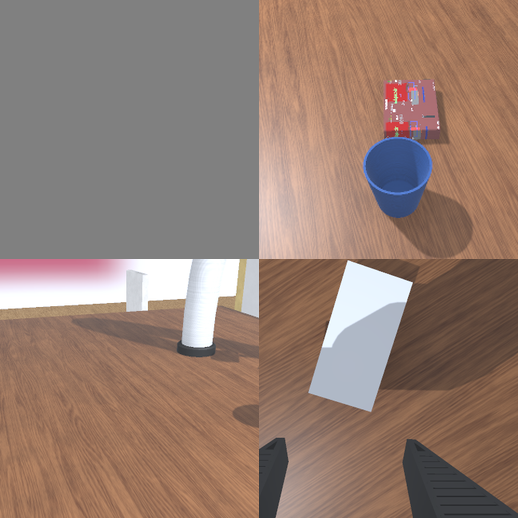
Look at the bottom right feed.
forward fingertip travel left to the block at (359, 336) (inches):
2.4
